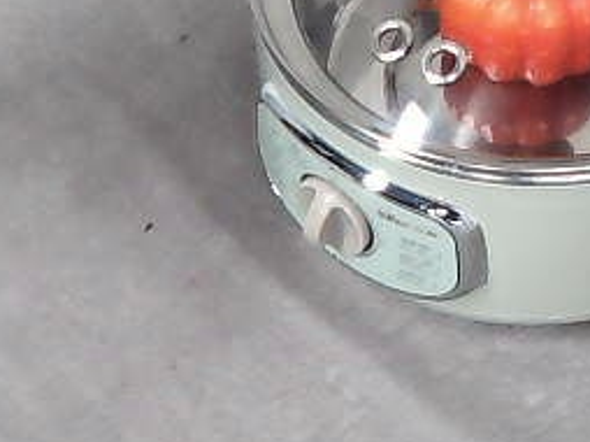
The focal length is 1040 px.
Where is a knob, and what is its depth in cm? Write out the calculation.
Position in the image: (335, 224)
Endpoints: (308, 206), (372, 238)
Apparent size = sqrt((372 - 308)^2 + (238 - 206)^2) = 72 px
True size: about 3.0 cm
Distance from the camera = focal length * true size / apparent size = 1040 * 3.0 / 72 = 43.3 cm
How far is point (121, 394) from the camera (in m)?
0.524
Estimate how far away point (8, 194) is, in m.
0.586
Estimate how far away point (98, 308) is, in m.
0.546
